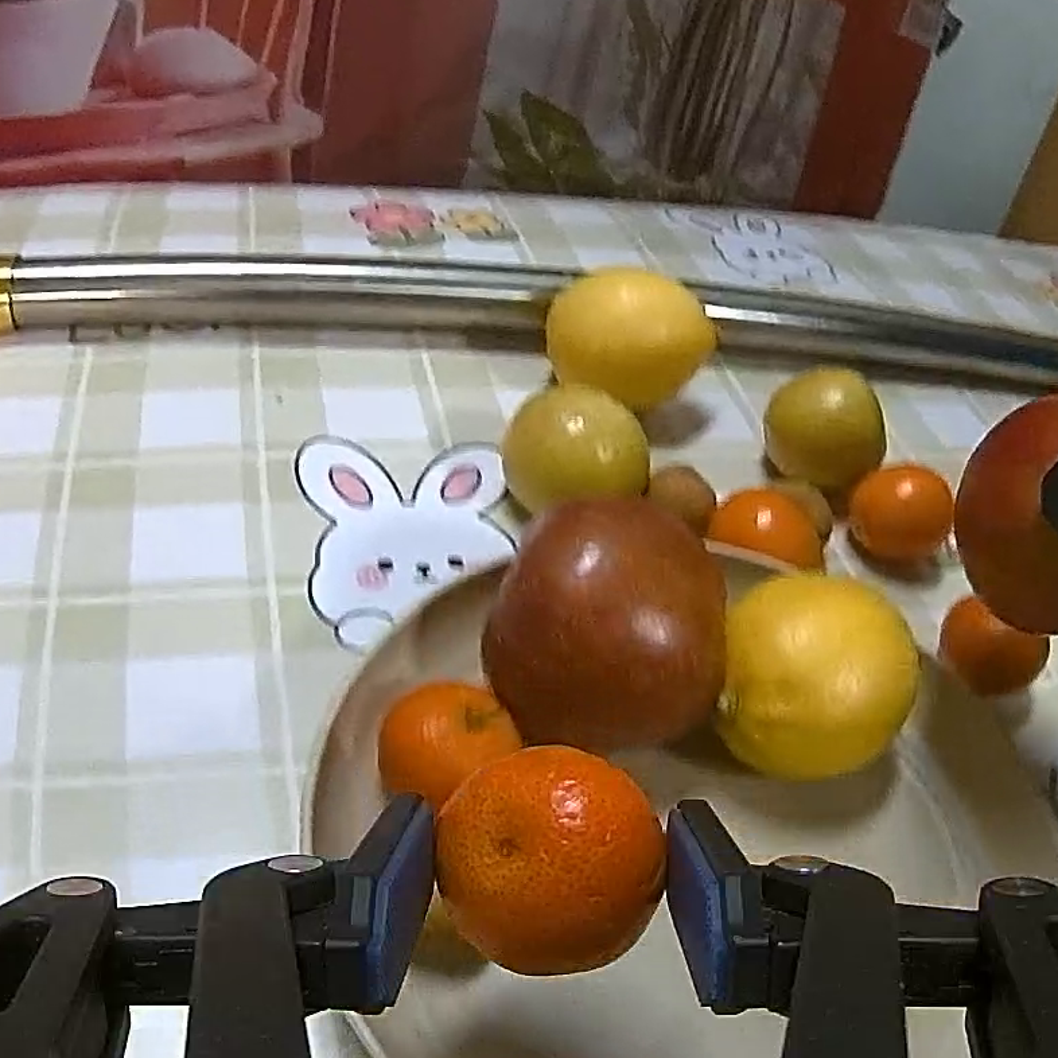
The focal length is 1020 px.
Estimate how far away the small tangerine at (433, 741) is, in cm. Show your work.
Actual size: about 3.3 cm
Edges: (380, 783), (493, 696)
Size in pixels = sqrt((493 - 380)^2 + (783 - 696)^2) = 143 px
Depth = focal length * actual size / size in pixels = 1020 * 3.3 / 143 = 23.5 cm
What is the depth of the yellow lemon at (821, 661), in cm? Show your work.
Actual size: about 5.1 cm
Edges: (808, 781), (831, 575)
Size in pixels = sqrt((831 - 808)^2 + (781 - 575)^2) = 207 px
Depth = focal length * actual size / size in pixels = 1020 * 5.1 / 207 = 25.1 cm
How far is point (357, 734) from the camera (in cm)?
23.7
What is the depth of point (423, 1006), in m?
0.207
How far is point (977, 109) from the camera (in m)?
1.050
